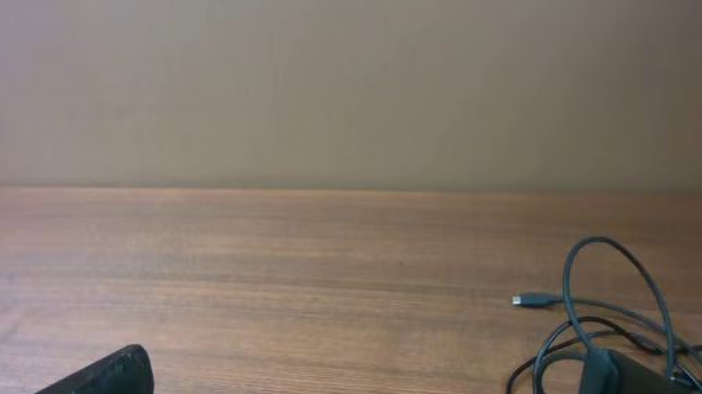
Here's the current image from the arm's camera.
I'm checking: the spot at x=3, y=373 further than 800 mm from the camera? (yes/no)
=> No
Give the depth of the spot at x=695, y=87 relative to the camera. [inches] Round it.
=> It's 21 in away.
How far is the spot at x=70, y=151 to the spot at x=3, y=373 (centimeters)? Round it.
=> Estimated: 44 cm.
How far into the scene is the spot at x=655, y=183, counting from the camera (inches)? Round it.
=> 23 in or so.
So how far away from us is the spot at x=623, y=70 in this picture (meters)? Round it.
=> Looks like 0.54 m.
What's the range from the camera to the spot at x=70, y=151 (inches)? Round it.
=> The depth is 28 in.
